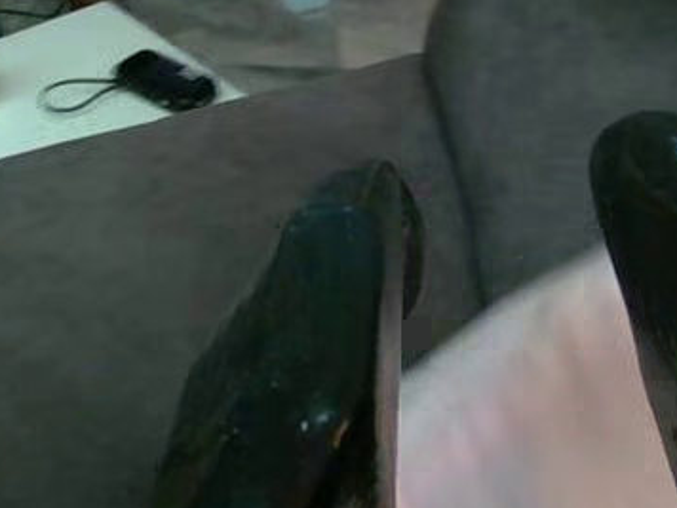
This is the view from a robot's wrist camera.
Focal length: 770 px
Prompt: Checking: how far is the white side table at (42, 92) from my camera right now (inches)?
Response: Around 38.5 in

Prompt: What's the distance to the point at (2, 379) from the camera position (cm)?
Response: Around 46.2 cm

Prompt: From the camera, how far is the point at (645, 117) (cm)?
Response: Around 9.1 cm

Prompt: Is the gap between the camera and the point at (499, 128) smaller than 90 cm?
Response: Yes

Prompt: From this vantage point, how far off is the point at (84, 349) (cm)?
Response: Around 48.1 cm

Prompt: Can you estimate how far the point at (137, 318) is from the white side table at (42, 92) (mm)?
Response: Around 591 mm

